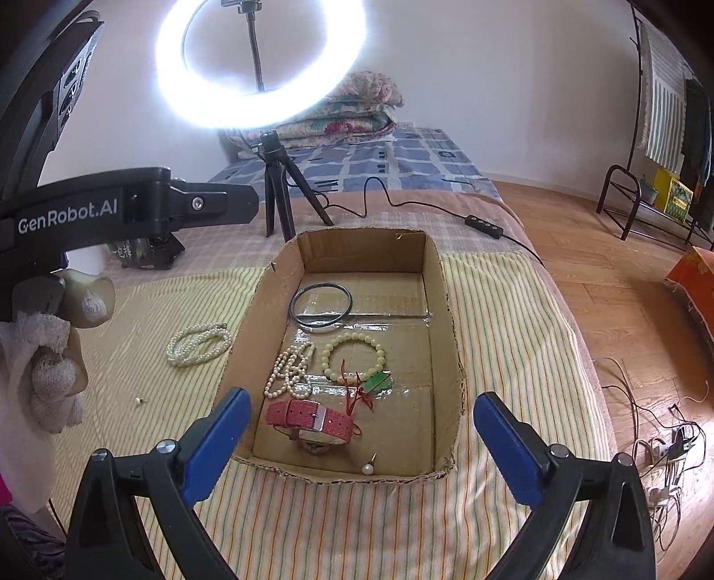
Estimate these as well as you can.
What's the camera depth reading for the spot at (555, 223)? The estimated depth of the spot at (555, 223) from the camera is 1063 millimetres.
how far away is the spot at (160, 363) from the camera in this shot In camera coordinates, the spot at (160, 363) has a depth of 279 millimetres.
Where along the depth axis is the spot at (298, 437), counting from the camera? Along the camera's viewing axis, the spot at (298, 437) is 201 millimetres out.
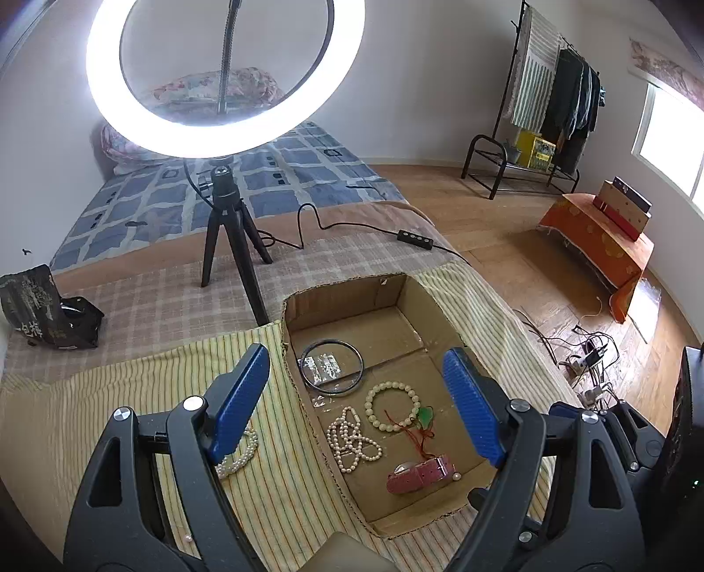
What's the camera depth reading for the spot at (284, 419)? The estimated depth of the spot at (284, 419) from the camera is 247 millimetres.
how far away is the spot at (316, 235) from the camera in this shot In camera coordinates, the spot at (316, 235) has a depth of 487 millimetres.
Where along the depth axis is the spot at (350, 261), counting from the camera? Along the camera's viewing axis, the spot at (350, 261) is 444 millimetres out.
